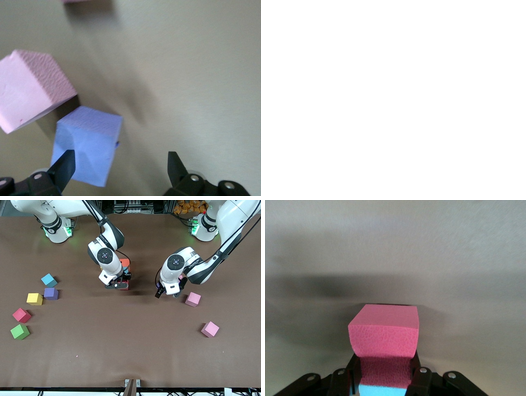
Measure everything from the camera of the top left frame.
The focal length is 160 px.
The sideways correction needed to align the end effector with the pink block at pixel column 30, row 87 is 3 inches left.
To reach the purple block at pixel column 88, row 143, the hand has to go left.
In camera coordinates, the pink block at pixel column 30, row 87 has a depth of 6 inches.
